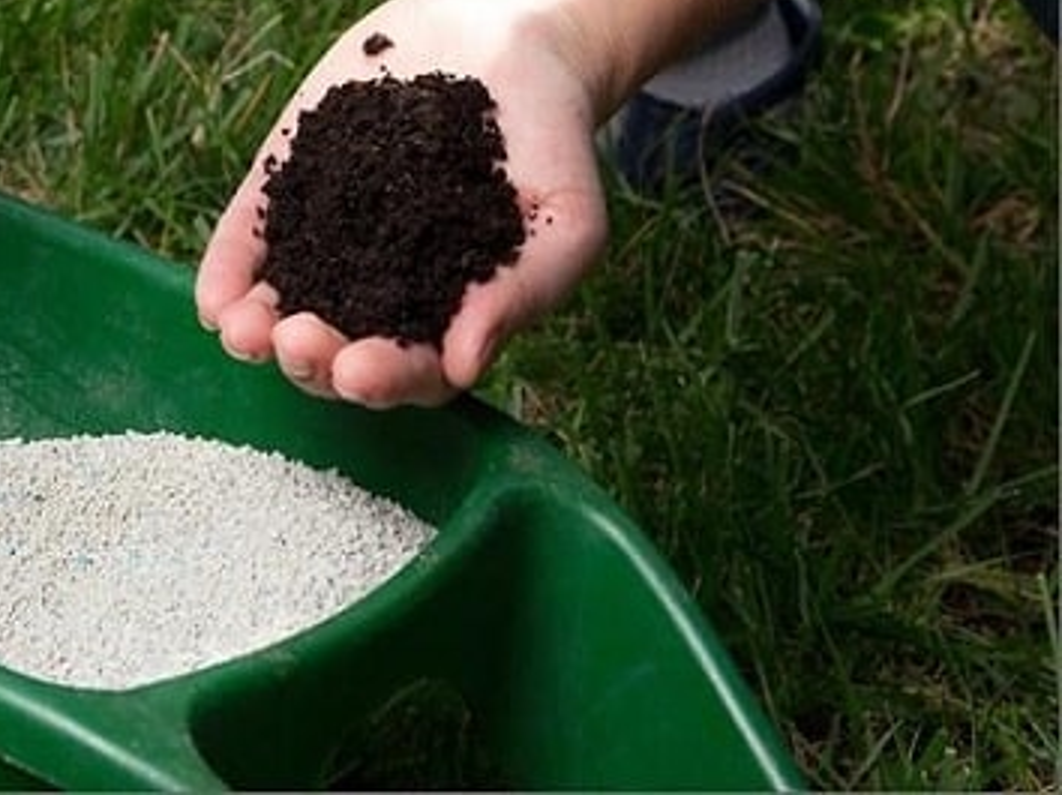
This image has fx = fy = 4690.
the clump of dark soil near 391,205 - width: 0.08 m
distance from camera to the clump of dark soil near 391,205: 1.48 m
